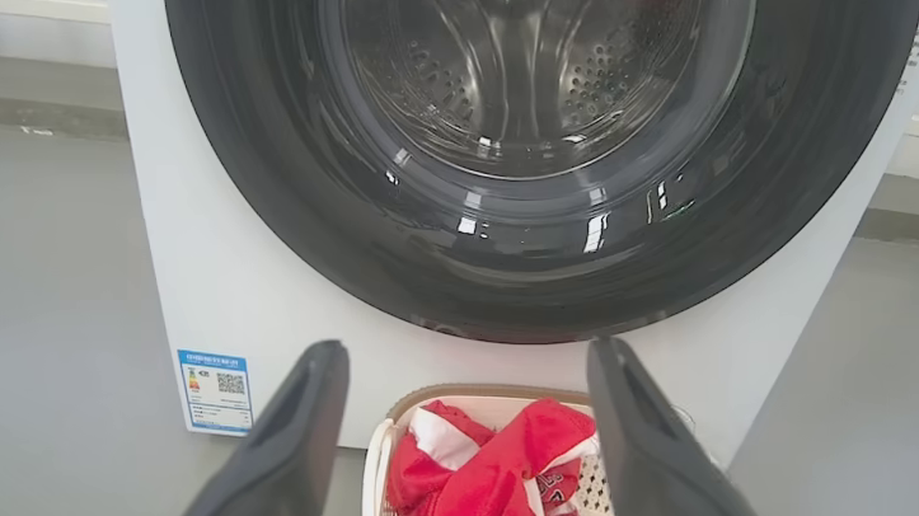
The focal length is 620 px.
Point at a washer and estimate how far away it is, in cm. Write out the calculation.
Position in the image: (520, 106)
Edge pixels: (131, 137), (899, 137)
Size in the image = 899 - 131 = 768 px
Physical size ≈ 61.1 cm
Distance from the camera = focal length × physical size / size in the image = 620 × 61.1 / 768 = 49.3 cm
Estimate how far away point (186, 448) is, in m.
0.681
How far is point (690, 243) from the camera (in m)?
0.481
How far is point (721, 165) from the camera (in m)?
0.460
